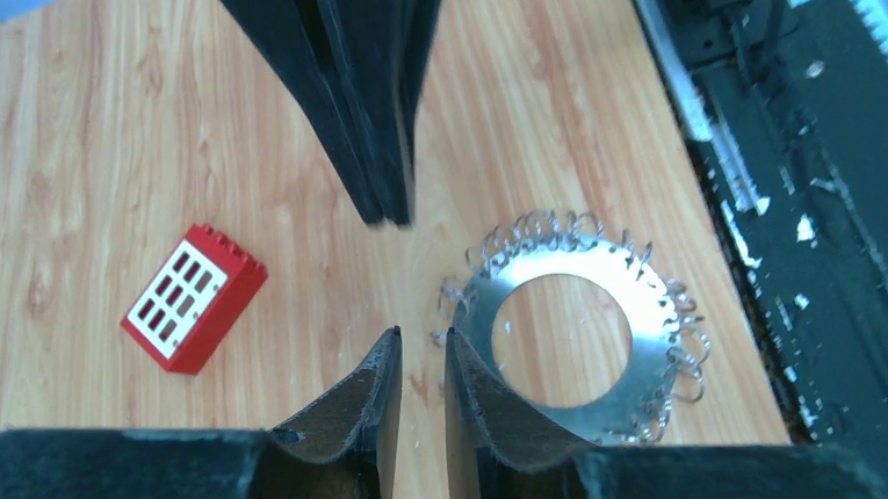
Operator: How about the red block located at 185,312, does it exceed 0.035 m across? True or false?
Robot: true
